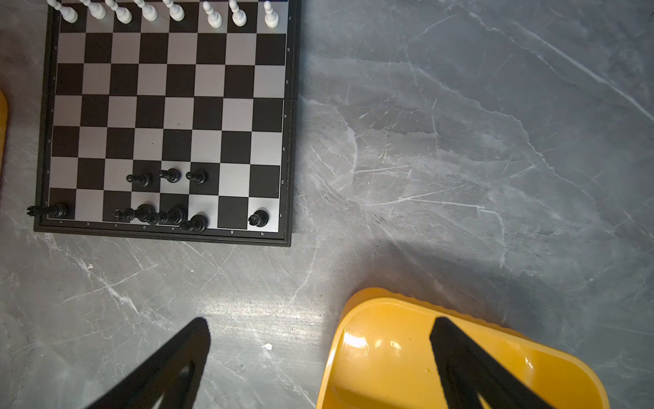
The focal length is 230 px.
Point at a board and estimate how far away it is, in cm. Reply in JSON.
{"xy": [164, 92], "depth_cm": 27.3}
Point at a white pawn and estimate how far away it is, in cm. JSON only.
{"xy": [214, 17], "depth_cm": 26.3}
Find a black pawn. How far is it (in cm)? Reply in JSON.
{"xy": [198, 176], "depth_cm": 25.8}
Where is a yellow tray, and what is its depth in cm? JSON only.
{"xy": [380, 371], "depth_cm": 26.8}
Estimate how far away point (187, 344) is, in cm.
8.0
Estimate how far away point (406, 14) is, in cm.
28.0
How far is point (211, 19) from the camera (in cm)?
26.3
